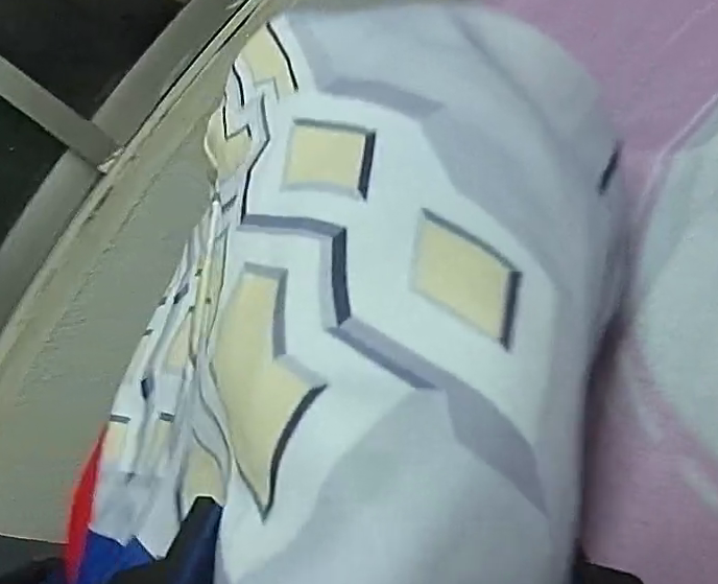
From this vantage point, how far off is pixel 137,252? Measure in centimeters. Roughly is fine.
99
Depth estimate for pixel 360,296, please. Measure in centimeters. Roughly is fine.
11
Along the viewing direction, how far away is pixel 89,79? Measure in centimeters. Roughly is fine.
103
